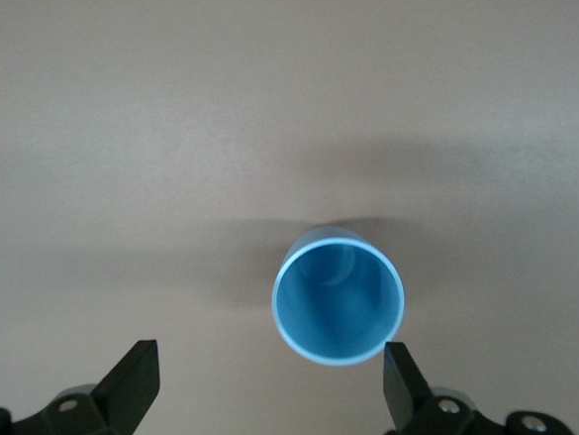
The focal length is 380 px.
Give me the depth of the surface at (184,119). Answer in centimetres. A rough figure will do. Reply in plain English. Relative to the camera, the surface at (184,119) sits at a depth of 31 centimetres.
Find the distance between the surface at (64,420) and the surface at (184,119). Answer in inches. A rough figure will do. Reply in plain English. Measured point to point, the surface at (64,420) and the surface at (184,119) are 10 inches apart.
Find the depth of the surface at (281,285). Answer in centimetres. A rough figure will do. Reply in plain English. The z-distance from the camera to the surface at (281,285) is 24 centimetres.
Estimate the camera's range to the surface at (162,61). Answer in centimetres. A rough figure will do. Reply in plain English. In camera coordinates, the surface at (162,61) has a depth of 30 centimetres.
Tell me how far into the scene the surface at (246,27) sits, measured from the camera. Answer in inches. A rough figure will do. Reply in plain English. The z-distance from the camera to the surface at (246,27) is 12 inches.
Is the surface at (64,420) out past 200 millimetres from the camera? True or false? False.
